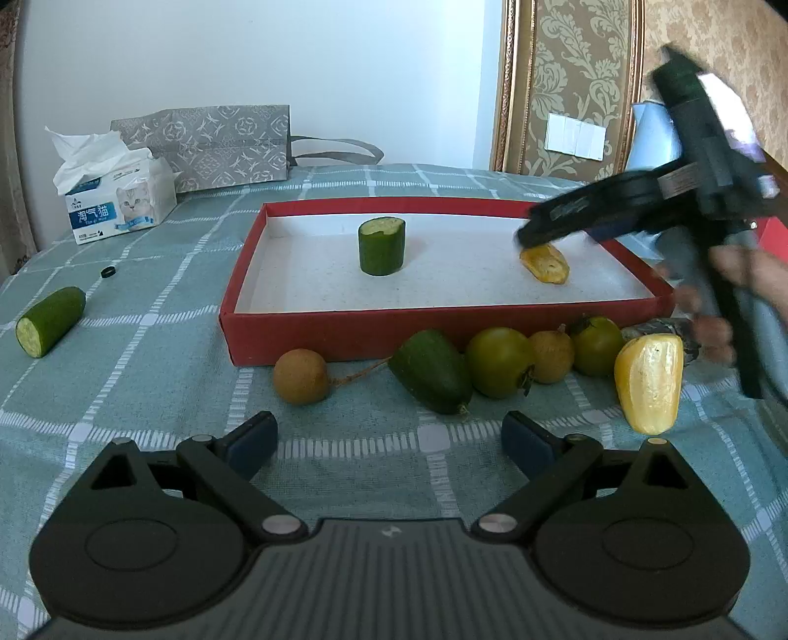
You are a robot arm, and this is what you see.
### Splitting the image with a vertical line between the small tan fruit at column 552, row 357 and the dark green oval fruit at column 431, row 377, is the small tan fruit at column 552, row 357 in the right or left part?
right

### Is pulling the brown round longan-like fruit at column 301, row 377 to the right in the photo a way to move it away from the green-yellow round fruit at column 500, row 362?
no

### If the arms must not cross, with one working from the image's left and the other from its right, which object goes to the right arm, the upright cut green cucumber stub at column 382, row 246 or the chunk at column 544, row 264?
the chunk

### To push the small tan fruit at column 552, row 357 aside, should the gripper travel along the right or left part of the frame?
right

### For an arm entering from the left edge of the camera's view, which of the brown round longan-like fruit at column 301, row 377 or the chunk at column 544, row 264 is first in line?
the brown round longan-like fruit

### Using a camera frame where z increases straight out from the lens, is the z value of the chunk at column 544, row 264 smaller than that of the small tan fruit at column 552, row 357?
no

